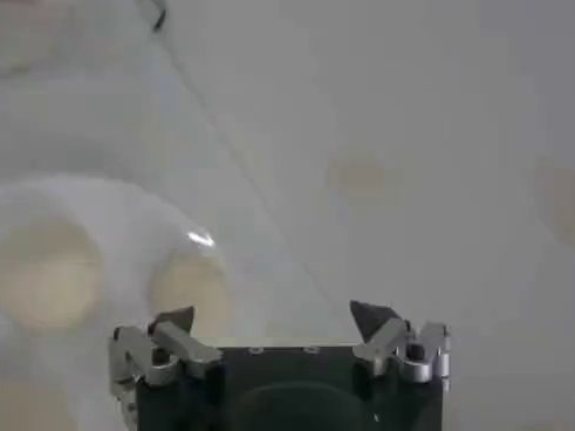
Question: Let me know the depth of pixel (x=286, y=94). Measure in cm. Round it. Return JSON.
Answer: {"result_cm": 49}

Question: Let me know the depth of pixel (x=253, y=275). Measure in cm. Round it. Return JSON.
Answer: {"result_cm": 46}

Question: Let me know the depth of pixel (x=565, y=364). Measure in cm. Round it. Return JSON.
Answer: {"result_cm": 40}

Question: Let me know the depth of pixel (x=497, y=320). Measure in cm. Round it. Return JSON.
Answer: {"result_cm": 43}

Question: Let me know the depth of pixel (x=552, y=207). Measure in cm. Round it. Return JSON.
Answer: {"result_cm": 38}

